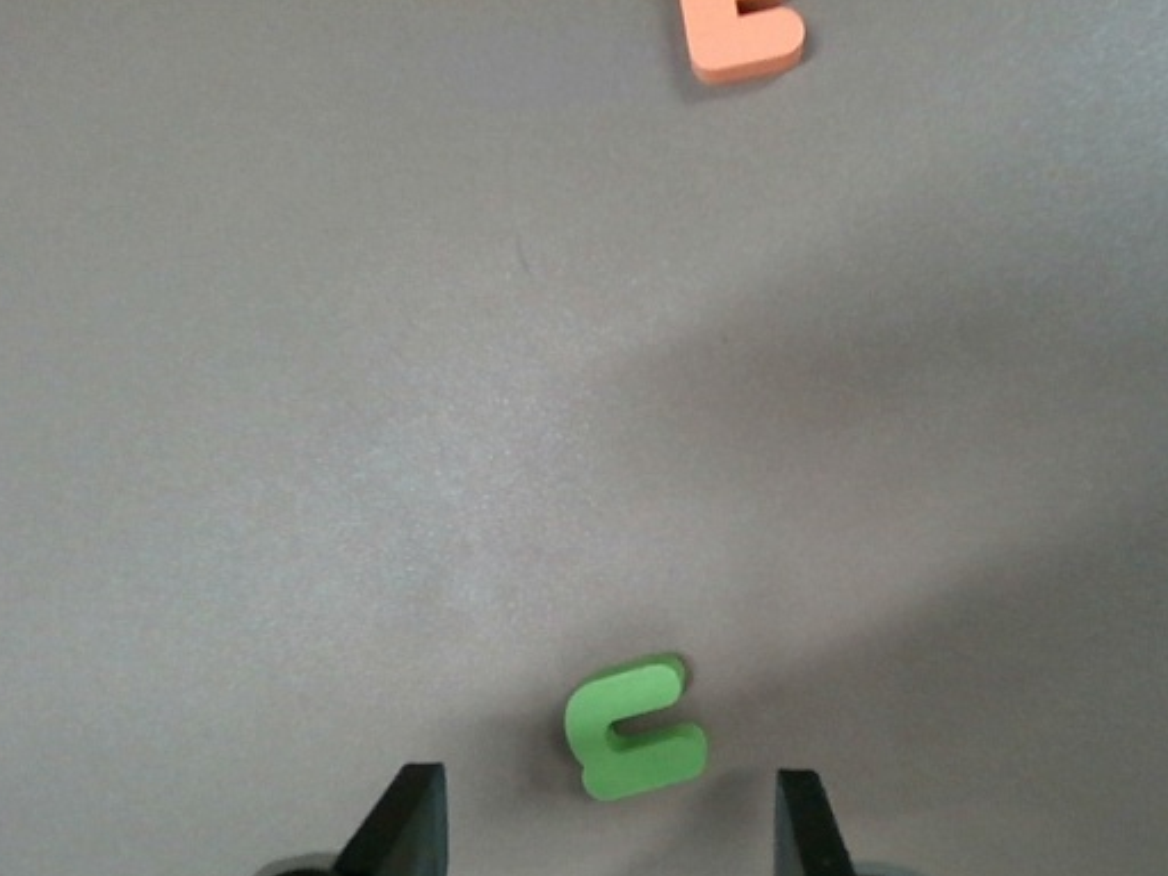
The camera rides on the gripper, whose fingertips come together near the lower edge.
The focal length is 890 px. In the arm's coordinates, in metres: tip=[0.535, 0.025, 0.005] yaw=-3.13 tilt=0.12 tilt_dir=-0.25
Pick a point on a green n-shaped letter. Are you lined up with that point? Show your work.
Green n-shaped letter: pixel (623, 765)
Going straight down, the gripper lands at: (618, 810)
Offset right in the image ≈ 0.003 m
Offset up in the image ≈ 0.012 m
Image right, in the arm's axes = (cos(yaw), sin(yaw)) = (cos(-3.13), sin(-3.13)) = (-1.000, -0.012)
Image up, in the arm's axes = (-sin(yaw), cos(yaw)) = (0.012, -1.000)
Move = offset right · image right + offset up · image up = 0.003 · (-1.000, -0.012) + 0.012 · (0.012, -1.000) = (-0.003, -0.012) m
Target = tip + move = (0.535, 0.025) + (-0.003, -0.012) = (0.532, 0.013) m
Length of the move = √((-0.003)² + (-0.012)²) = 0.012 m
Lined up (within 0.02 m)? 0.012 < 0.02, so yes
